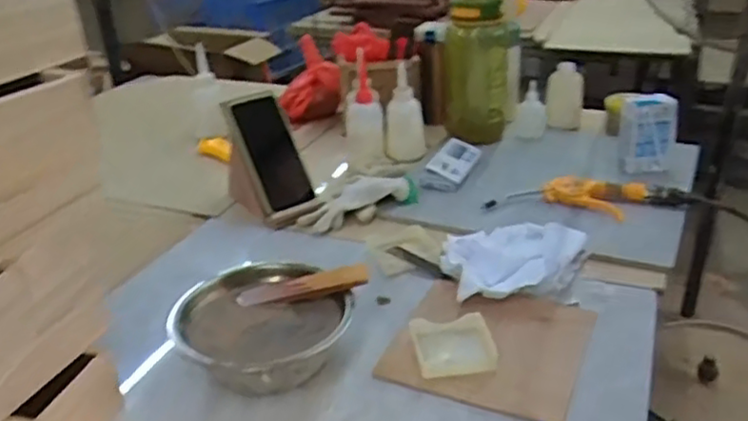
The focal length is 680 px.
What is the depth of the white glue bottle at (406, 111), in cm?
112.2
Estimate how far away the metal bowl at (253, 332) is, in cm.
67.6
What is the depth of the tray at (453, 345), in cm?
67.8
